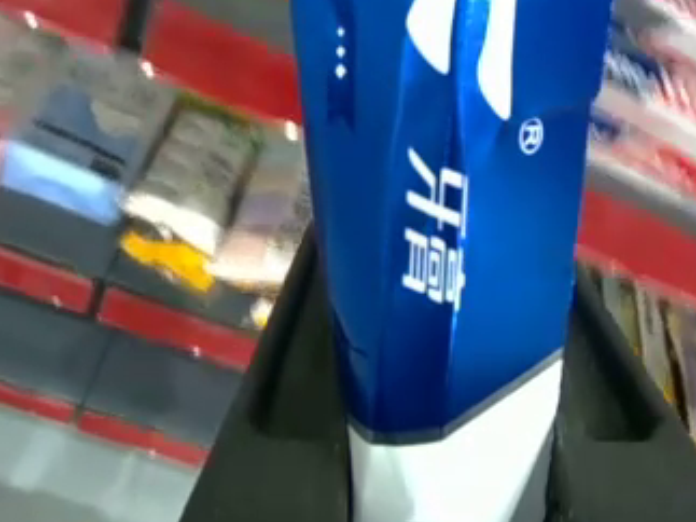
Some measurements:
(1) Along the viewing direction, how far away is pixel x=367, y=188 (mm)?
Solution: Approx. 64 mm.
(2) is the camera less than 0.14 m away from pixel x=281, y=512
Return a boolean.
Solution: True
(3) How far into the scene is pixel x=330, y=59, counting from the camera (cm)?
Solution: Approx. 6.3 cm.
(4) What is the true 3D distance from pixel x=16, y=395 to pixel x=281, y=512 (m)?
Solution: Approx. 1.060 m.
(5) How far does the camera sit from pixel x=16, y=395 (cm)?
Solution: Approx. 101.2 cm.
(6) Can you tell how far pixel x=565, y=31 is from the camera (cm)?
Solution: Approx. 6.2 cm.
